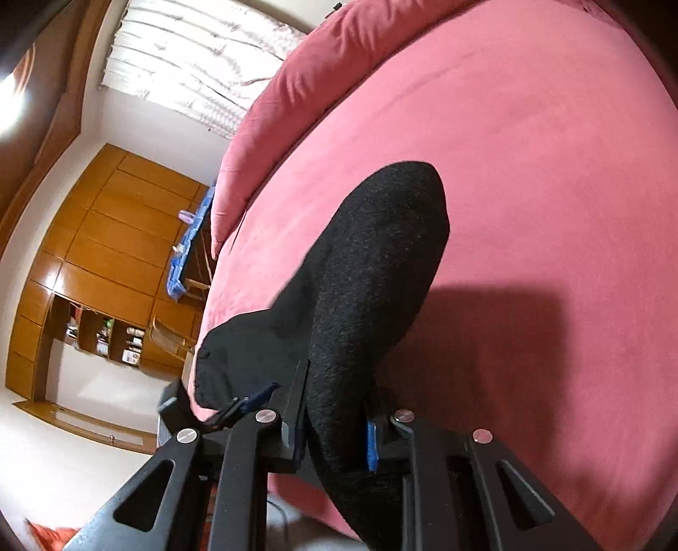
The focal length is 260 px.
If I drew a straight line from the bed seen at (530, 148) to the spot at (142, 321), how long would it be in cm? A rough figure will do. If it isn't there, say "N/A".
342 centimetres.
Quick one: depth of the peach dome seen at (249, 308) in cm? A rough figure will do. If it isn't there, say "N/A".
N/A
